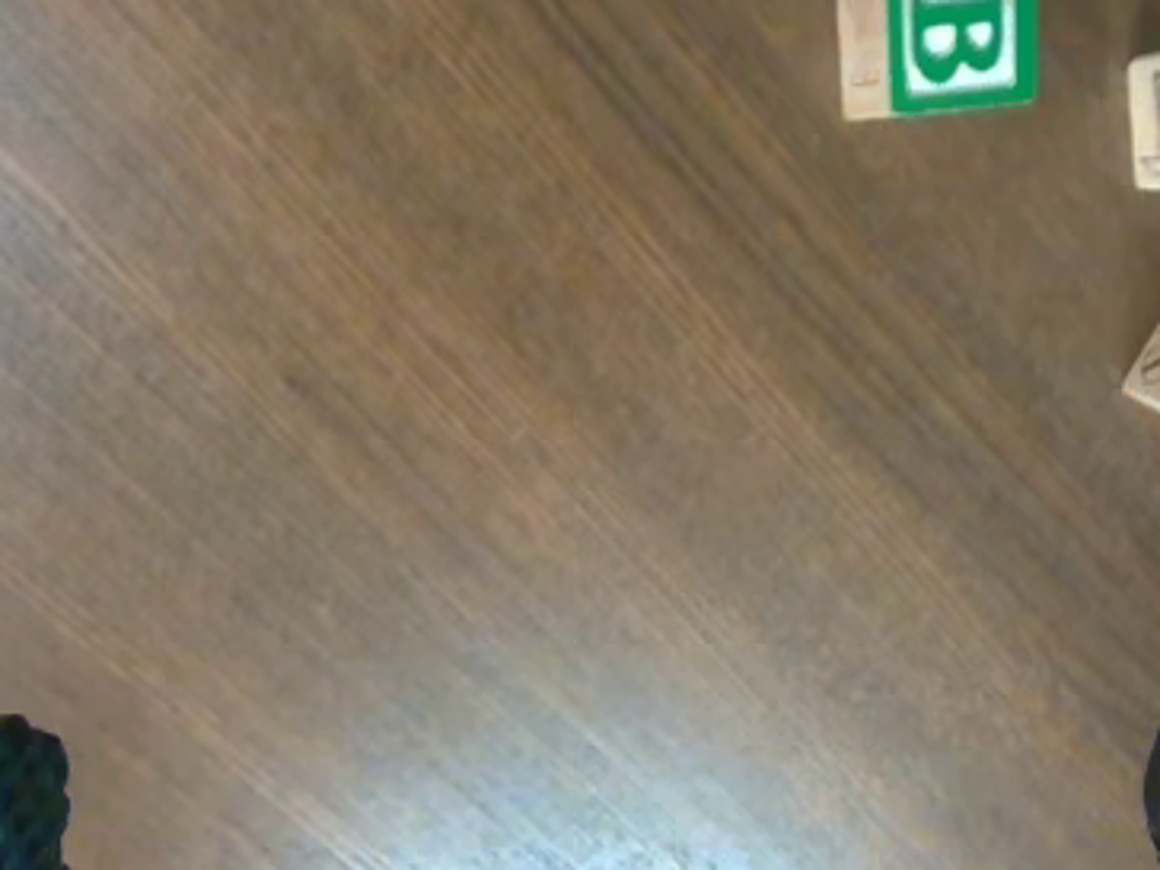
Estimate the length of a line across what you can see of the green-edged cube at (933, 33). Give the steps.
Actual size: about 3.9 cm
Edges: (841, 42), (1038, 24)
Apparent size = sqrt((1038 - 841)^2 + (42 - 24)^2) = 198 px
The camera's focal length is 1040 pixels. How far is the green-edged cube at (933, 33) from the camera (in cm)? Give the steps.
Distance = focal length * actual size / apparent size = 1040 * 3.9 / 198 = 20.5 cm
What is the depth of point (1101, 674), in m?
0.271
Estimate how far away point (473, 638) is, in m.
0.258
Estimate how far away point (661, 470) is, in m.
0.251
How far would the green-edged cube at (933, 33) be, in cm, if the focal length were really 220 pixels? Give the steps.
Distance = focal length * actual size / apparent size = 220 * 3.9 / 198 = 4.3 cm
